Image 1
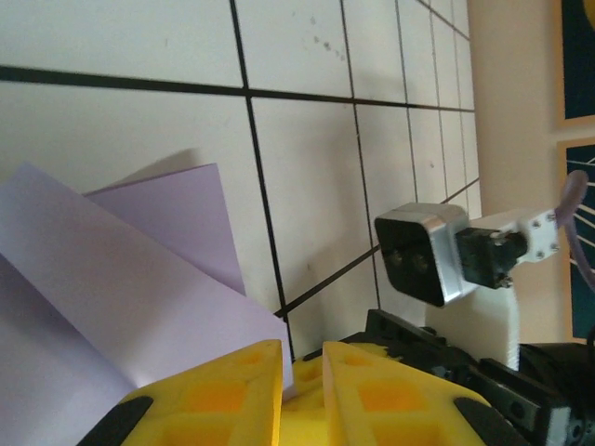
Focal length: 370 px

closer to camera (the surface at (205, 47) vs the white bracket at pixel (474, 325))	the surface at (205, 47)
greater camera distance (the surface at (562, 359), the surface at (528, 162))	the surface at (528, 162)
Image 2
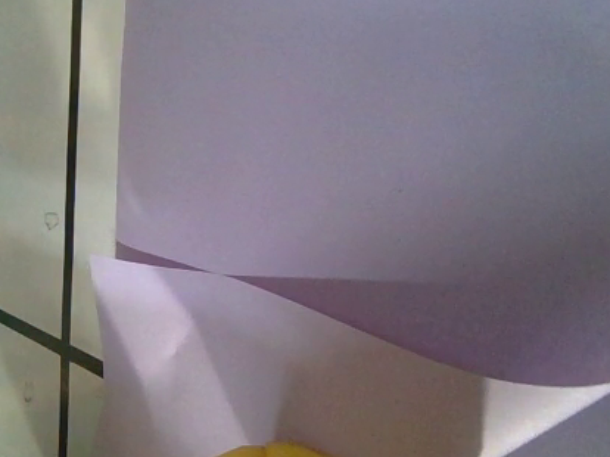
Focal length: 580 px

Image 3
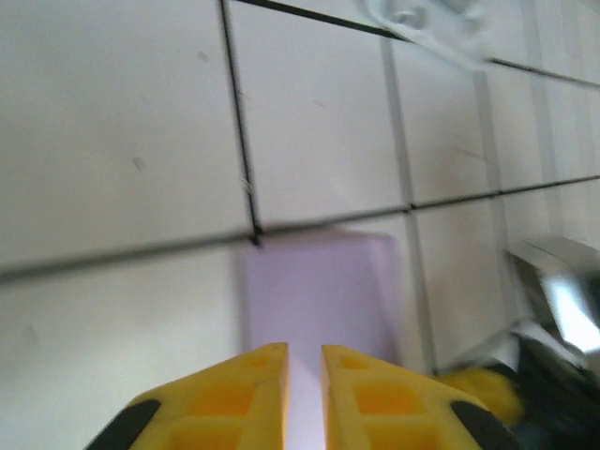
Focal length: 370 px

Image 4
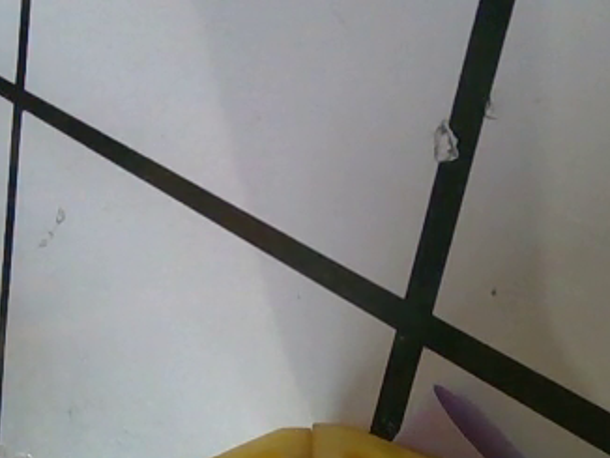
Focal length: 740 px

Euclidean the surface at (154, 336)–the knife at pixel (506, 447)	6.4 centimetres
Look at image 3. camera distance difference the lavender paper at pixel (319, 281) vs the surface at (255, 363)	9.1 centimetres
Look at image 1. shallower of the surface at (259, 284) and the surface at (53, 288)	the surface at (53, 288)
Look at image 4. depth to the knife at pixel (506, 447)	7.9 centimetres
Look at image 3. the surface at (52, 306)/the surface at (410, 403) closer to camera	the surface at (410, 403)
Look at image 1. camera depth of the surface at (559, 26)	51.3 centimetres
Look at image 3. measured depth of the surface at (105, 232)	12.1 centimetres
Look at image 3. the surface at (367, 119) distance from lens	19.5 centimetres
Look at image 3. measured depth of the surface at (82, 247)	11.7 centimetres
